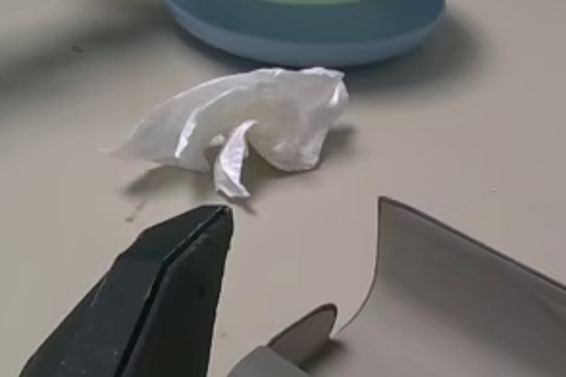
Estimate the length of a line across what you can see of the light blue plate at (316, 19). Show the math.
Actual span ≈ 15.9 cm
Edge pixels: (172, 11), (435, 27)
Apparent span = √((435 − 172)² + (27 − 11)²) = 263 px
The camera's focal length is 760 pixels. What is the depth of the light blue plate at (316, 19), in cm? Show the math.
Distance from the camera = focal length × actual span ÷ apparent span = 760 × 15.9 ÷ 263 = 45.9 cm
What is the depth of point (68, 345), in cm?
8.5
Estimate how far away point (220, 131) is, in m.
0.332
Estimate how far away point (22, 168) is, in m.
0.337
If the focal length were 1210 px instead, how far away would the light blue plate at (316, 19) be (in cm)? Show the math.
Distance from the camera = focal length × actual span ÷ apparent span = 1210 × 15.9 ÷ 263 = 73.2 cm
